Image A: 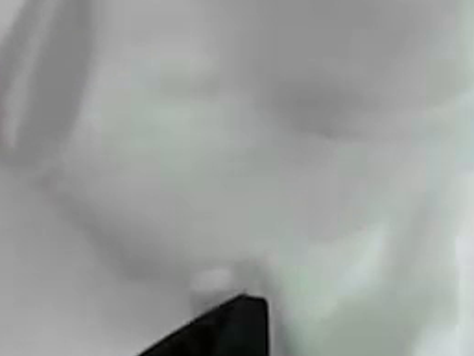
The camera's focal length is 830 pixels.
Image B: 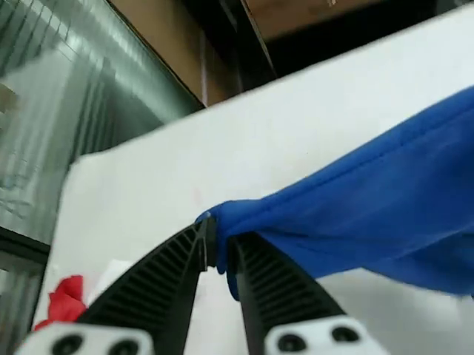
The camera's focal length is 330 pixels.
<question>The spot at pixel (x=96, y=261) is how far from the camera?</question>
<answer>It's 561 mm away.</answer>
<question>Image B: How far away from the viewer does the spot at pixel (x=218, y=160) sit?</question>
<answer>About 560 mm.</answer>
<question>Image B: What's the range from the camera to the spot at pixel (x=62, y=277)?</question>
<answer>Estimated at 577 mm.</answer>
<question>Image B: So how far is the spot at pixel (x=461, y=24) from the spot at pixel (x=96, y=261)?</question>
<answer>roughly 677 mm</answer>
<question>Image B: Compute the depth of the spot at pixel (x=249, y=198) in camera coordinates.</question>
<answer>About 491 mm from the camera.</answer>
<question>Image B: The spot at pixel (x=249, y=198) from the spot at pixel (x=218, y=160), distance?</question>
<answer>About 104 mm, straight-line.</answer>
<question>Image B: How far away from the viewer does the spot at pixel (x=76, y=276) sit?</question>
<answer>The spot at pixel (x=76, y=276) sits about 556 mm away.</answer>
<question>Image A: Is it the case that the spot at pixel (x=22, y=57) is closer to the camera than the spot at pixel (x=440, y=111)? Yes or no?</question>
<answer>No.</answer>
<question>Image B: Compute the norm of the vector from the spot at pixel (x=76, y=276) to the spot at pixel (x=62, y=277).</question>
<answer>It's about 40 mm.</answer>
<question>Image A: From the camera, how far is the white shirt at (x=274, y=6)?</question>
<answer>It's about 106 mm away.</answer>
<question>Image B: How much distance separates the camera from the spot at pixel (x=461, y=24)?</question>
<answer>It's about 489 mm away.</answer>
